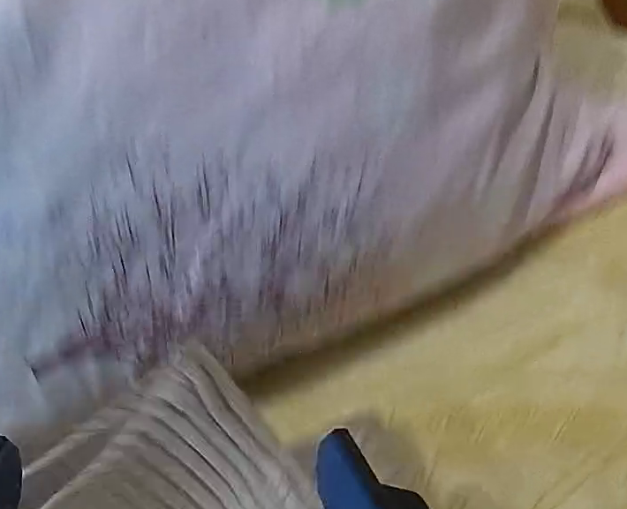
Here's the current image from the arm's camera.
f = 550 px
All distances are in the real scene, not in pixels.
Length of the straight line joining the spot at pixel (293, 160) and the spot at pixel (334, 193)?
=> The distance is about 0.7 inches.
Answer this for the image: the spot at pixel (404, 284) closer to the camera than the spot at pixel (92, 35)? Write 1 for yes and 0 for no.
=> 0
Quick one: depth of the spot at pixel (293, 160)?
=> I'd estimate 6.9 inches.
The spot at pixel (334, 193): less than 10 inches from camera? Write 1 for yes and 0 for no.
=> 1
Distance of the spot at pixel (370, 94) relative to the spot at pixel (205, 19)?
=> Around 2.3 inches, point to point.
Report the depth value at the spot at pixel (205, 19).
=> It's 6.3 inches away.
